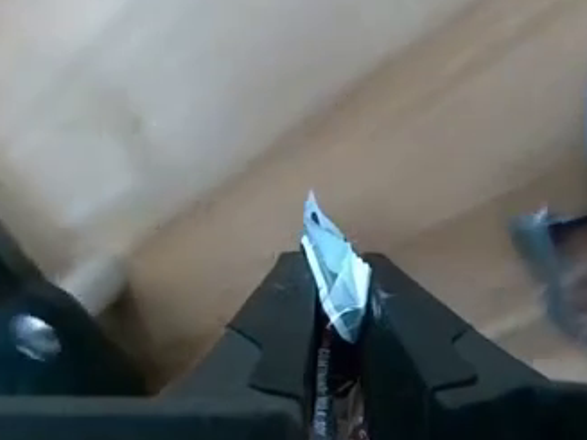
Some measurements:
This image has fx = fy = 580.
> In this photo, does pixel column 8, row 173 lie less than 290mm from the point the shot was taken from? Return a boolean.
True
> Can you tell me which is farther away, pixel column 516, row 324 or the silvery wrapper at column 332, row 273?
Pixel column 516, row 324
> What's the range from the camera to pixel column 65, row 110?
Roughly 121mm
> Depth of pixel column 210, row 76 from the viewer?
Roughly 109mm
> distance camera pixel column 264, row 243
Roughly 122mm
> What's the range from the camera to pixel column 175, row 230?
Roughly 127mm
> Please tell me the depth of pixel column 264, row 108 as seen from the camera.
Roughly 109mm
